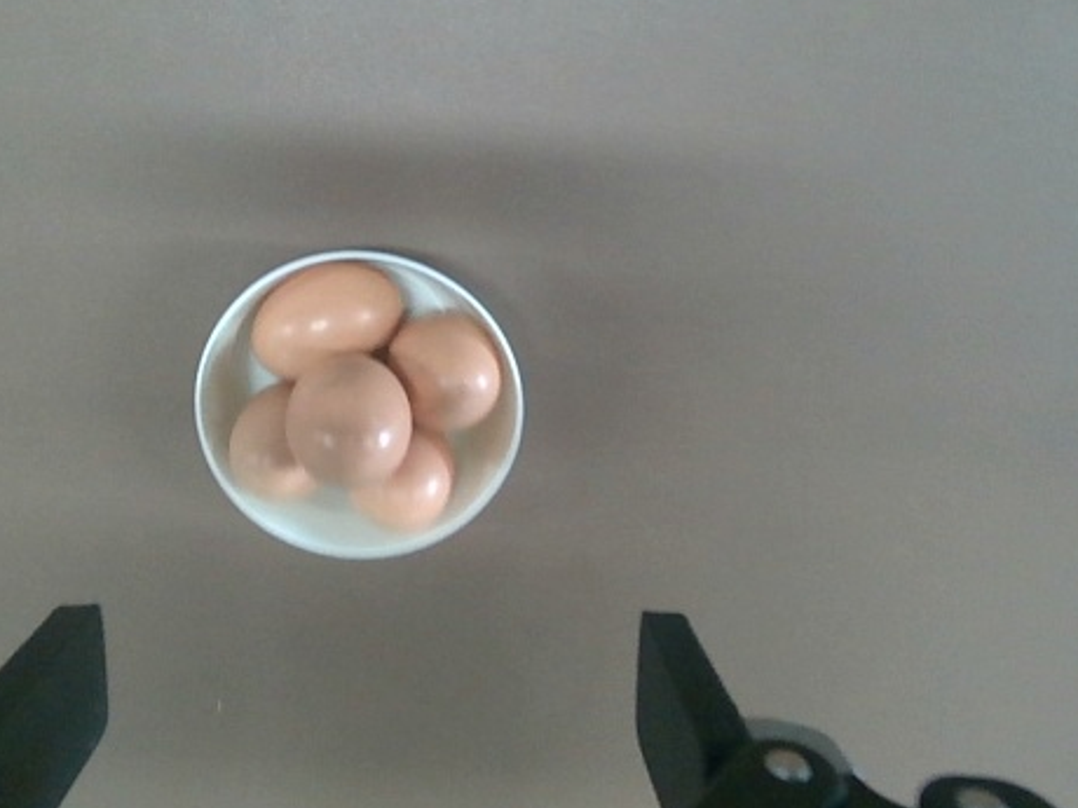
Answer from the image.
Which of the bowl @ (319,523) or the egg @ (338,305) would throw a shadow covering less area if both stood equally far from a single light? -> the egg
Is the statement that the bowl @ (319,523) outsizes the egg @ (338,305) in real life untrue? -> no
